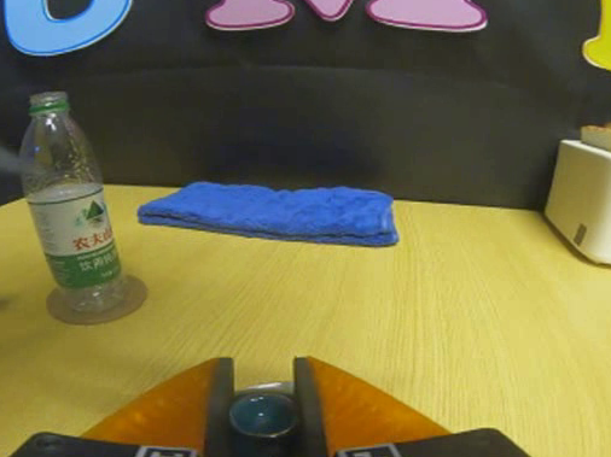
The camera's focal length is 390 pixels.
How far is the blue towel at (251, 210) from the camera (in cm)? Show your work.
Actual span ≈ 36.5 cm
Edges: (142, 205), (394, 218)
Span in pixels = √((394 - 142)² + (218 - 205)²) = 252 px
Distance = focal length × actual span / span in pixels = 390 × 36.5 / 252 = 56.5 cm
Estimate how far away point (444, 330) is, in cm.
28.7
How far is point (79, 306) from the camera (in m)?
0.322
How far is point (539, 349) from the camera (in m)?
0.240
